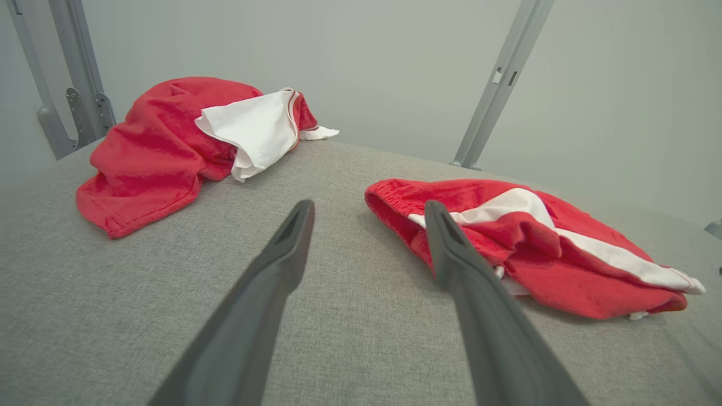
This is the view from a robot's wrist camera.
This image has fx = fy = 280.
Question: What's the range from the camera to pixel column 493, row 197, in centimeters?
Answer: 23.0

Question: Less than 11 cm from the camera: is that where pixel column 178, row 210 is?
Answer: No

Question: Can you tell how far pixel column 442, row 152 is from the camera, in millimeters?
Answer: 783

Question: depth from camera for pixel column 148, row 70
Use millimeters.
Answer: 670

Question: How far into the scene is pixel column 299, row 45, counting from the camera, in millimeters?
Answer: 638

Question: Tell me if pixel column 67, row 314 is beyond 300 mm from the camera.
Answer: No

